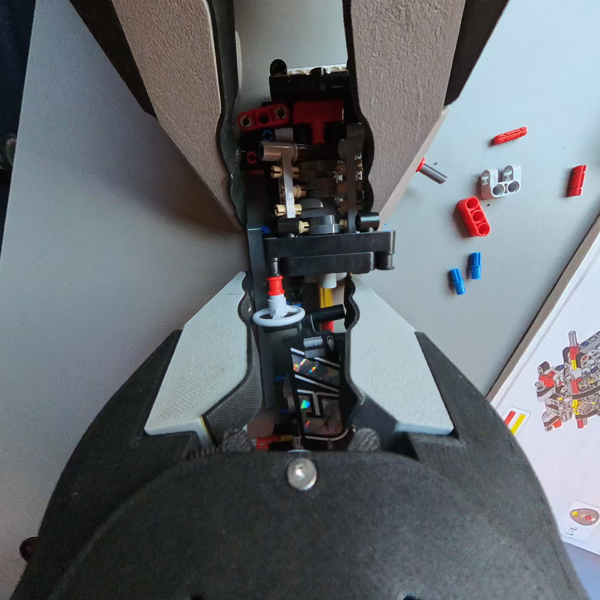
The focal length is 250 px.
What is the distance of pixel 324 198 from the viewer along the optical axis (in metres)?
0.116

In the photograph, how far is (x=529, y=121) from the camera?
13.4 centimetres

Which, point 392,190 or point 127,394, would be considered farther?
point 392,190

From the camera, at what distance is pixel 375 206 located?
10.4 cm

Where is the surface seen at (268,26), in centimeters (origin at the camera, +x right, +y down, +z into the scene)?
(-1.5, -13.6, 12.5)

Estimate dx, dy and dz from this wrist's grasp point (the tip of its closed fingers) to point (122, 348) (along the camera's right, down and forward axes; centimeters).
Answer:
(-11.6, 4.6, 1.2)

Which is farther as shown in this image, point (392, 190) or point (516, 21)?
point (516, 21)

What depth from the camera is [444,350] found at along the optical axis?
0.165 meters

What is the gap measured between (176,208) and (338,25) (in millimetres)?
125

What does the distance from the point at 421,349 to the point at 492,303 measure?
10.9cm

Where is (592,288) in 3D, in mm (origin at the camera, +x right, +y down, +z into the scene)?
(174, -7, 150)

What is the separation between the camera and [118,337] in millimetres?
163

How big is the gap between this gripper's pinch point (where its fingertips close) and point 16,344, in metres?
0.189

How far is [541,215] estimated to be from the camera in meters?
0.145

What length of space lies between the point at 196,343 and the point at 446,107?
0.107 meters

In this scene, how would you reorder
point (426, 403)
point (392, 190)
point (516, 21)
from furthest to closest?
point (516, 21), point (392, 190), point (426, 403)

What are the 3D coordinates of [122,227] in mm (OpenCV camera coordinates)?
(-104, -42, 148)

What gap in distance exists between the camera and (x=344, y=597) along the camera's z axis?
0.119ft

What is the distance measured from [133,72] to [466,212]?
0.157m

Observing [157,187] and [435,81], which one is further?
[157,187]

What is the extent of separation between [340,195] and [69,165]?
15.1cm

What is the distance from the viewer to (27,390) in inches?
6.76

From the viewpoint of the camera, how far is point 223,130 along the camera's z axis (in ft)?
0.297

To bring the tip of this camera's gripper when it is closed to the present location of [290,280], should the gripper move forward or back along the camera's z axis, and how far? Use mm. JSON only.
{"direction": "back", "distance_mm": 24}

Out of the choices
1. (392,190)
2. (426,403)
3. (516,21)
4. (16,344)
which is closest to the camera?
(426,403)

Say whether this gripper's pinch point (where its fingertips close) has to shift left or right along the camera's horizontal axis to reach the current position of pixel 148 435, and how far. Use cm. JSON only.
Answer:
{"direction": "left", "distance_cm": 3.6}

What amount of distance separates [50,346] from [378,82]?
22.6cm
